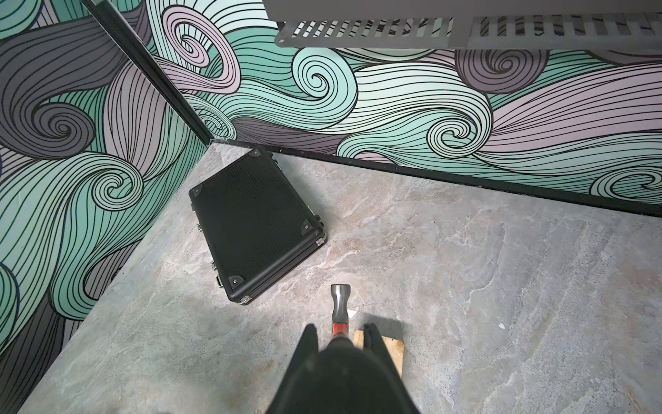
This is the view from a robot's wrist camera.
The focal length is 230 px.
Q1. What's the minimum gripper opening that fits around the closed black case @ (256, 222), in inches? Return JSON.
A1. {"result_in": 8.1}

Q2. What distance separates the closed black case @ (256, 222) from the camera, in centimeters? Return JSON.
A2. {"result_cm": 48.6}

